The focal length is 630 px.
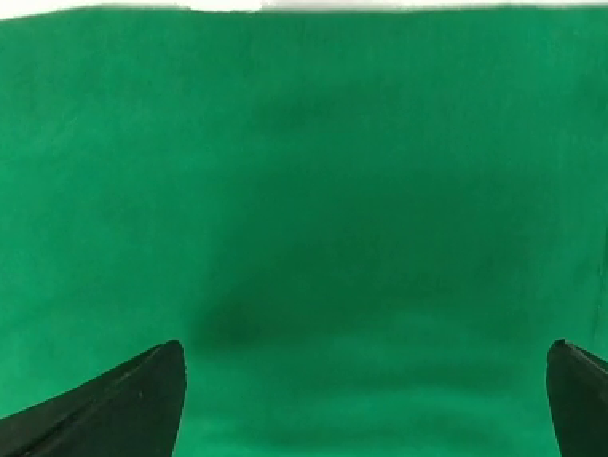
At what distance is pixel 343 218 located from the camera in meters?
0.149

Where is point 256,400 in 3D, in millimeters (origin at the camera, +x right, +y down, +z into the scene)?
(-13, 46, 166)

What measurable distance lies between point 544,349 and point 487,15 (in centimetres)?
8.4

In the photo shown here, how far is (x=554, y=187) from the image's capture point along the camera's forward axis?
145mm

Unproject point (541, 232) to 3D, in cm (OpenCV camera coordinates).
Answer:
(5.8, 0.1, 14.8)

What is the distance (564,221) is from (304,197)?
63 millimetres

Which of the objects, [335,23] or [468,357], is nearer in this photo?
[335,23]

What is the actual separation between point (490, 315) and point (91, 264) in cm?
9.9

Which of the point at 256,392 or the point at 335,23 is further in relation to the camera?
the point at 256,392

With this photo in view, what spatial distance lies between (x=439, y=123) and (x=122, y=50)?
0.228 ft

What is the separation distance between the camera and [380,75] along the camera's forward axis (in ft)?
0.454

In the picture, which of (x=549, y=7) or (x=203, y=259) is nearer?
(x=549, y=7)

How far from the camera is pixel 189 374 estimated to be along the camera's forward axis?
0.540ft

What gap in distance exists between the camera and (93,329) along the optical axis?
0.529 ft

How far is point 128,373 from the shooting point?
12.2 cm

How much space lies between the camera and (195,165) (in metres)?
0.147

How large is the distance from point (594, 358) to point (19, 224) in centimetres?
13.1

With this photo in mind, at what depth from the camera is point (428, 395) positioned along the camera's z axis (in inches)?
6.47

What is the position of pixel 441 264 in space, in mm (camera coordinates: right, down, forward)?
(34, 9, 152)

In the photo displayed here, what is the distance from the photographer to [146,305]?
15.9 centimetres
